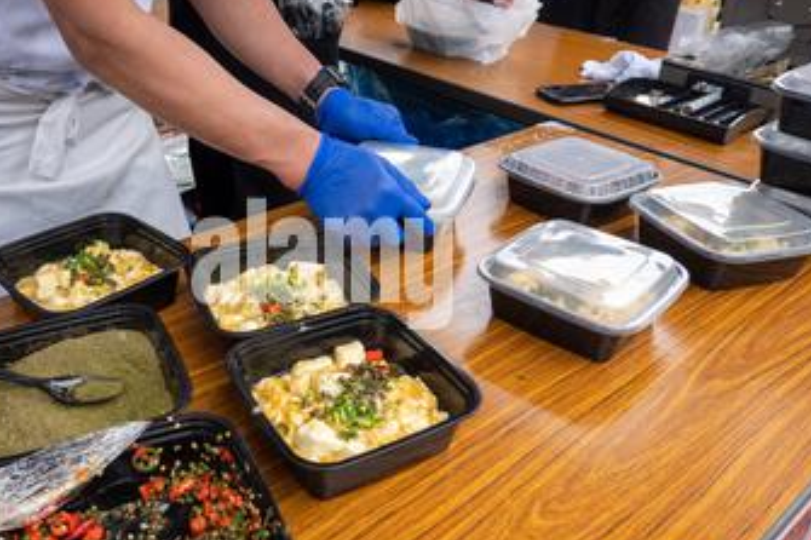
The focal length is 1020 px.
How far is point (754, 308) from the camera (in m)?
0.882
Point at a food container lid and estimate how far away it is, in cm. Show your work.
Position in the image: (587, 277)
Edge pixels: (482, 260), (679, 294)
Size in the image = √((679 - 482)² + (294 - 260)²) = 200 px
True size ≈ 16.1 cm
Distance from the camera = focal length · true size / size in the image = 1020 · 16.1 / 200 = 82.1 cm
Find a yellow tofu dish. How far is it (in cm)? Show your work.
Position in the image: (347, 403)
Edge pixels: (260, 408), (436, 400)
Size in the image = √((436 - 260)² + (408 - 400)²) = 176 px
True size ≈ 12.4 cm
Distance from the camera = focal length · true size / size in the image = 1020 · 12.4 / 176 = 71.9 cm
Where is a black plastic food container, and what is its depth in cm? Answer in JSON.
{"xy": [131, 480], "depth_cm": 65.8}
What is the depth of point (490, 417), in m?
0.754
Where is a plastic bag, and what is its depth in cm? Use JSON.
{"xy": [32, 497], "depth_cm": 61.4}
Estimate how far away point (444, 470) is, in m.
0.704
